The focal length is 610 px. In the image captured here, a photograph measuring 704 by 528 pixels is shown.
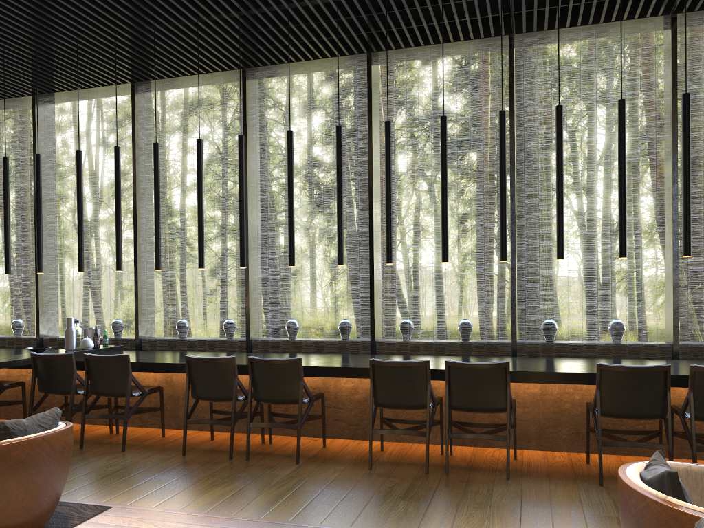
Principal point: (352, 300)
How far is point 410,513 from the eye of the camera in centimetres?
364

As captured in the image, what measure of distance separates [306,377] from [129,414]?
157cm

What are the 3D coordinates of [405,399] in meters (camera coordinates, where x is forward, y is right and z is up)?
(4.60, 0.40, -0.75)

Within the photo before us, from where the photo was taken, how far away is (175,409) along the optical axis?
19.7 feet

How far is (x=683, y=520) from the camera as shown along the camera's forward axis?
205 cm

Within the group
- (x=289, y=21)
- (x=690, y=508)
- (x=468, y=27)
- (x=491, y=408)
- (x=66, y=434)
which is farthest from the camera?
(x=468, y=27)

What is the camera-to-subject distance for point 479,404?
445cm

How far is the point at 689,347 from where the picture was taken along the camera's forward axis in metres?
5.85

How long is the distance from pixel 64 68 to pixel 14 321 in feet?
11.2

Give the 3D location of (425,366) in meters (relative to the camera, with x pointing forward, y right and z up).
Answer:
(4.53, 0.55, -0.49)

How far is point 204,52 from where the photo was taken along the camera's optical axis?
655 cm

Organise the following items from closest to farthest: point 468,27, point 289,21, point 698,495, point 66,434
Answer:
point 698,495 → point 66,434 → point 289,21 → point 468,27

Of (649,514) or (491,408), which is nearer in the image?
(649,514)

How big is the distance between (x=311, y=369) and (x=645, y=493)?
3.36 meters

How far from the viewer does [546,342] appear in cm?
622

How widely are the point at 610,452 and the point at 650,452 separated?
11.3 inches

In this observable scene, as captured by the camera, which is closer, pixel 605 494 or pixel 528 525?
pixel 528 525

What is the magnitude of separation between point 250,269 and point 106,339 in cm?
176

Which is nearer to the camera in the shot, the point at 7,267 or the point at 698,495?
the point at 698,495

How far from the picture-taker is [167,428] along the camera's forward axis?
603 centimetres

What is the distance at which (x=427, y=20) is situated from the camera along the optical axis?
6065 millimetres

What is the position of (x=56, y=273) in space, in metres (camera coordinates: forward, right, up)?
(8.22, -3.99, 0.36)

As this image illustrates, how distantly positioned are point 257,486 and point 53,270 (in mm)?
5450
